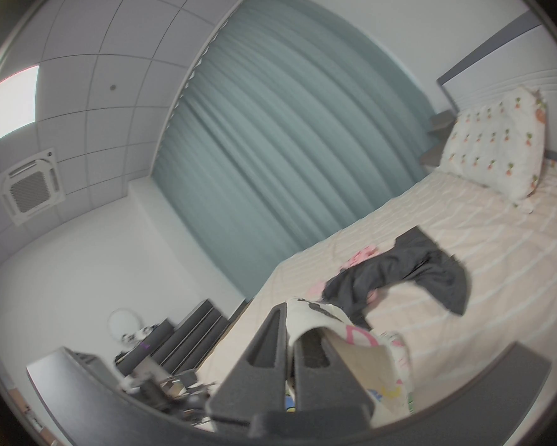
I wonder if the surface at (362, 281) is further away from the camera than the surface at (157, 293). Return a boolean.
False
camera to the surface at (262, 169) distance pls
Round it. Answer in a sentence.
The surface at (262, 169) lies at roughly 5 ft from the camera.
which one is more distant the surface at (165, 299) or the surface at (154, 324)
Answer in a sentence.
Measured from the camera, the farther of the surface at (165, 299) and the surface at (154, 324) is the surface at (165, 299).
Find the distance between the surface at (182, 279) and the camera. Round it. Answer in a sentence.
The z-distance from the camera to the surface at (182, 279) is 8 ft.
From this vantage point, how far off is the surface at (220, 157)? Round it. Answer in a sentence.
The surface at (220, 157) lies at roughly 6 ft from the camera.
How far is it from the surface at (157, 293) over to the surface at (362, 281)? Round it. Answer in a sentence.
The straight-line distance between the surface at (157, 293) and the surface at (362, 281) is 9 ft.
